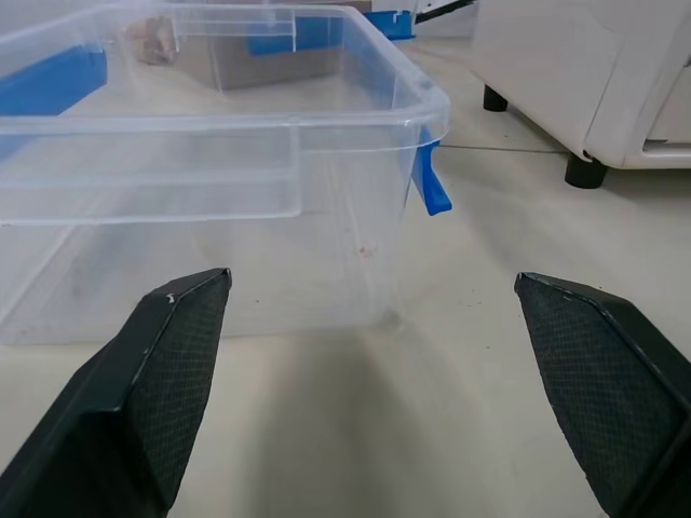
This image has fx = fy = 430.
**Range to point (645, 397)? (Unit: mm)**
61

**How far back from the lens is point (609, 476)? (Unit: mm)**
67

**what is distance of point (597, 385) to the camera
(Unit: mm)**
72

